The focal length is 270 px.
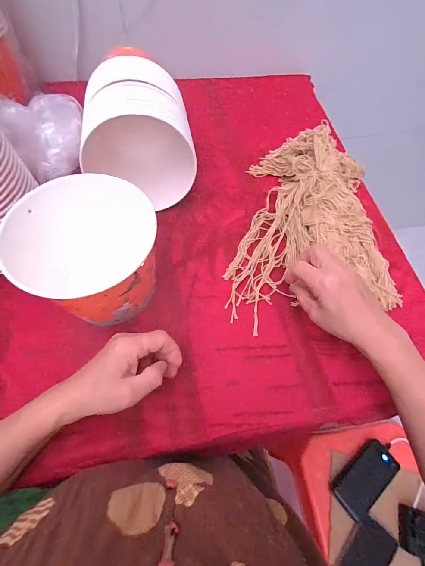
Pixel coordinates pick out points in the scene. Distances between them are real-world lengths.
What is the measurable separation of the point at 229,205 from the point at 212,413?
1.139 feet

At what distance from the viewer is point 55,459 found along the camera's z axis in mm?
303

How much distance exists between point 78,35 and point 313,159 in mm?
579

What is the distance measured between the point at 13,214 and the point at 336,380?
44.2cm

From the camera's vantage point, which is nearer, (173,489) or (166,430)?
(173,489)

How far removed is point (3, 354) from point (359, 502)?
2.368 ft

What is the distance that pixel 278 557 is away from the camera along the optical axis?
0.715ft

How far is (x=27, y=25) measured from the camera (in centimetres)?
54.9

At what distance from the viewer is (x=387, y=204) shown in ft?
6.179

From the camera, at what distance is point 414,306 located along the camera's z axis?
1.396 ft

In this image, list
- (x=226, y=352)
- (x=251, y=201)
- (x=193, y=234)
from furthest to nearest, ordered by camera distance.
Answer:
(x=251, y=201) → (x=193, y=234) → (x=226, y=352)

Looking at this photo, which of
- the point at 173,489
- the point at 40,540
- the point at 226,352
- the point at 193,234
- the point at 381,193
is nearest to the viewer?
the point at 40,540

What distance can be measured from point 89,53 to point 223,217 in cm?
52.6

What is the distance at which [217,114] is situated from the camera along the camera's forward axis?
0.606m

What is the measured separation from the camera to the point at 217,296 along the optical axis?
1.350 feet

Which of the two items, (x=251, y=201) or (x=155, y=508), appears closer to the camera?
(x=155, y=508)

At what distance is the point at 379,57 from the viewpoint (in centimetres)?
146.7

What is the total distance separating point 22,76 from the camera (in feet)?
1.793

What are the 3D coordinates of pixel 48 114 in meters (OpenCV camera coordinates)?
(-0.225, -0.231, 0.372)

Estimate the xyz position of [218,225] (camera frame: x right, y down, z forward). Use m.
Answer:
(0.010, -0.101, 0.477)

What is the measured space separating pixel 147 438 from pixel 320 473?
487 mm

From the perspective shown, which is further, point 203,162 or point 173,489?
point 203,162

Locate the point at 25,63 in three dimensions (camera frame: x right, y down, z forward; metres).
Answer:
(-0.375, -0.442, 0.546)
